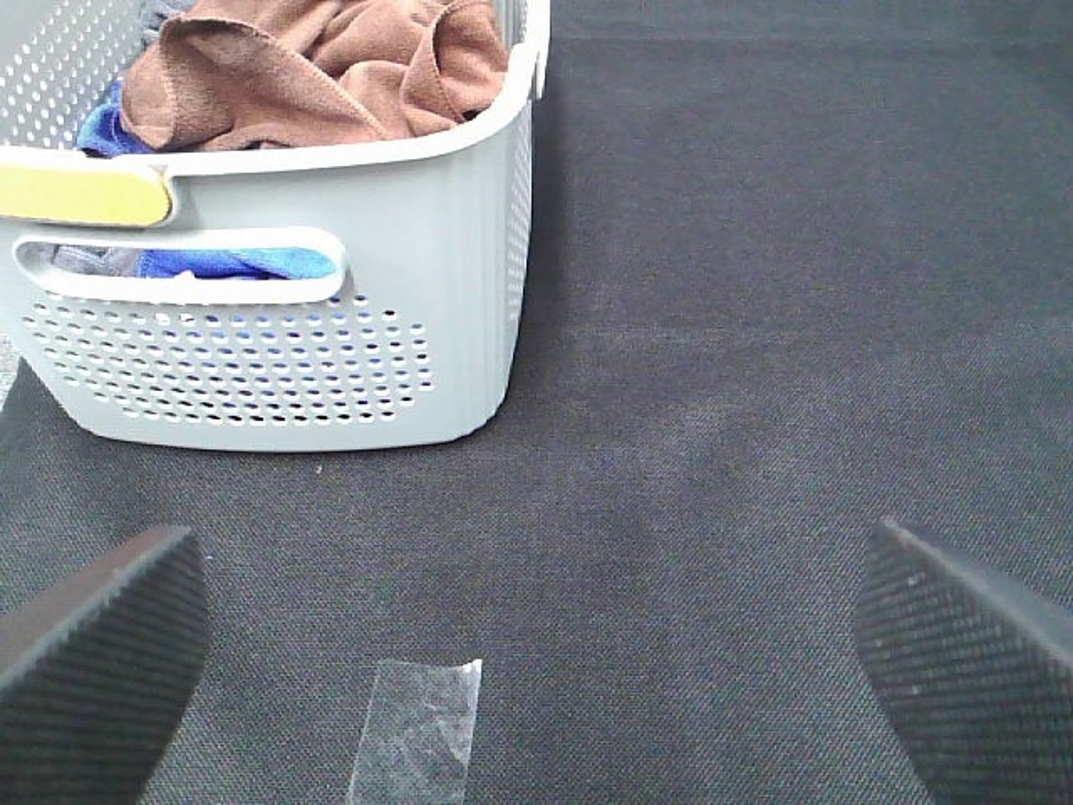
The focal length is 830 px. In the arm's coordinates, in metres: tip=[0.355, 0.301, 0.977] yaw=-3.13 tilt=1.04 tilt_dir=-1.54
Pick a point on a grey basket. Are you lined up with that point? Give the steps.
Grey basket: at (304, 336)
Going straight down, the gripper lands: below the picture
Offset right in the picture ≈ -0.096 m
Offset up in the picture ≈ 0.174 m
Picture right, in the arm's axes = (cos(yaw), sin(yaw)) = (cos(-3.13), sin(-3.13)) = (-1.000, -0.012)
Picture up, in the arm's axes = (-sin(yaw), cos(yaw)) = (0.012, -1.000)
Move = offset right * picture right + offset up * picture up = -0.096 * (-1.000, -0.012) + 0.174 * (0.012, -1.000) = (0.098, -0.173) m
Goal = tip + move = (0.355, 0.301) + (0.098, -0.173) = (0.453, 0.128) m
Length of the move = sqrt(0.098^2 + (-0.173)^2) = 0.199 m
Lined up (within 0.02 m)? 0.199 >= 0.02, so no
